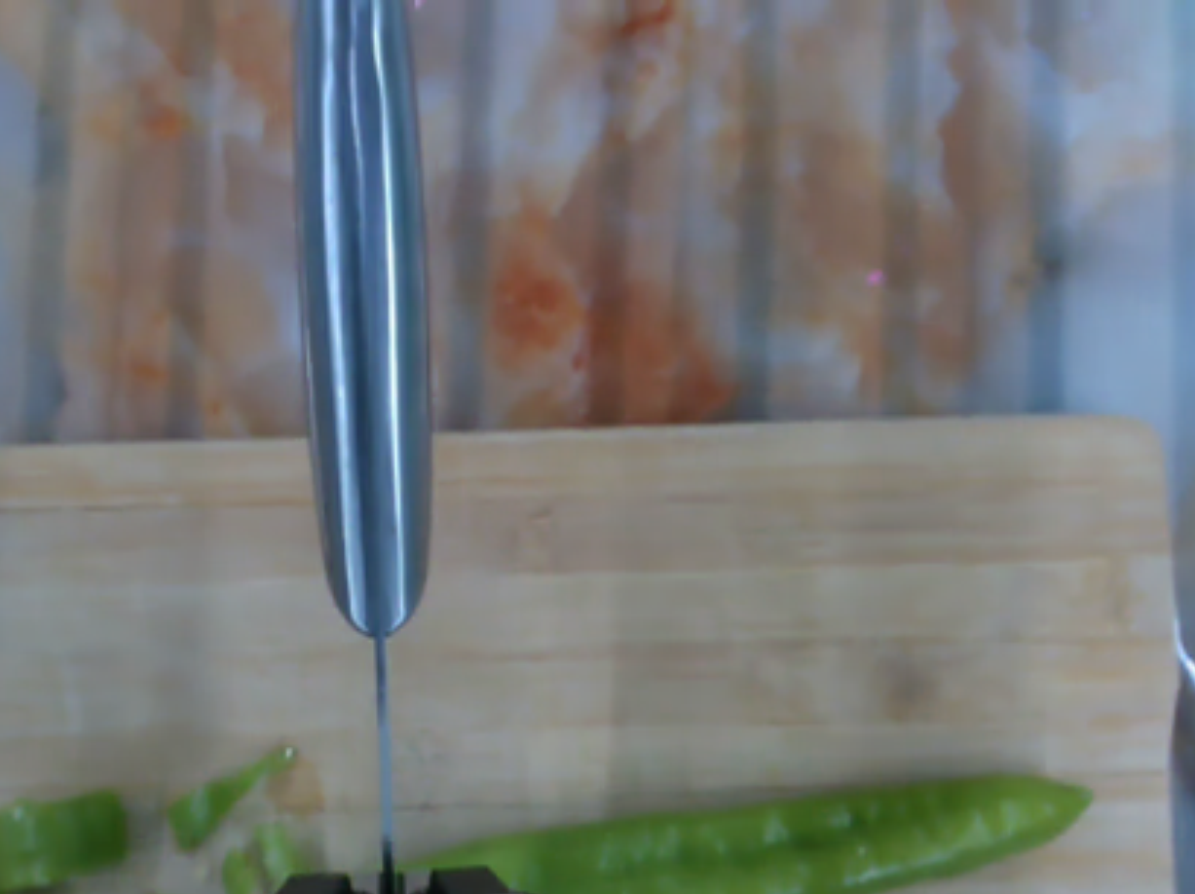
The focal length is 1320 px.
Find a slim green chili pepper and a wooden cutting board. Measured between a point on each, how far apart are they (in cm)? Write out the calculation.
Slim green chili pepper: pixel (51, 842), depth ≈ 33.7 cm
Wooden cutting board: pixel (772, 609), depth ≈ 34.8 cm
Offset across the image ≈ 19.6 cm
Depth offset = 34.8 - 33.7 = 1.1 cm
Total distance = √(offset across the image² + depth offset²) = √(19.6² + 1.1²) = 19.6 cm
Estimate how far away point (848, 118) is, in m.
0.375
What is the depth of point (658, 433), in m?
0.354
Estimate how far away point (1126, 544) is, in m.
0.345
